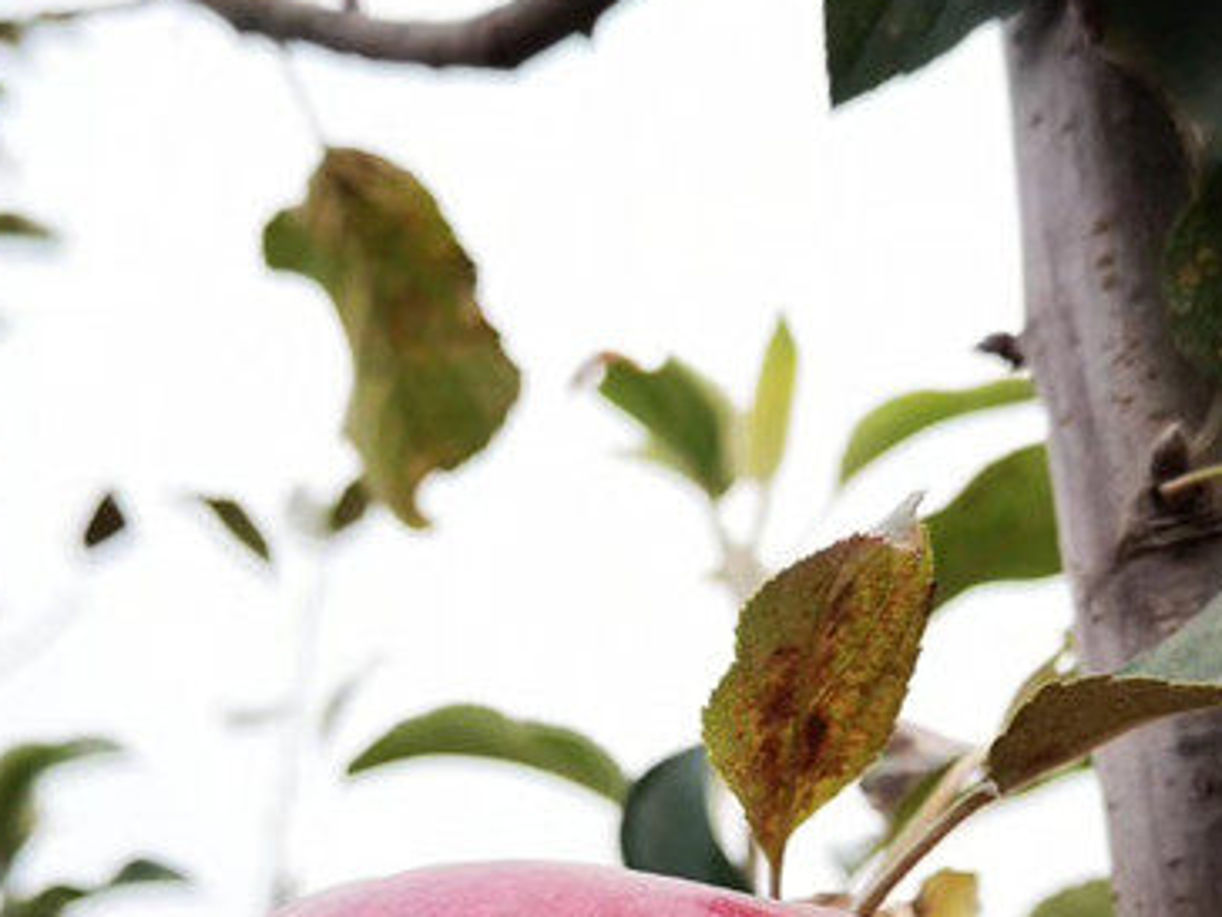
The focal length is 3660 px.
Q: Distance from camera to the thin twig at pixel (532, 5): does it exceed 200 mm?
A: yes
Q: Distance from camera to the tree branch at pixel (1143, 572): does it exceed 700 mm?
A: no
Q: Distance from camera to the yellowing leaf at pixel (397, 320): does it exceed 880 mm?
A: no
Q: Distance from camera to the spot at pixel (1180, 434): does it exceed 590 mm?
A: no
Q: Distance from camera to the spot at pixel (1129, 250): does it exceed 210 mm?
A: yes
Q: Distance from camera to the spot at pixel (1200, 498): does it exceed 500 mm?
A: no
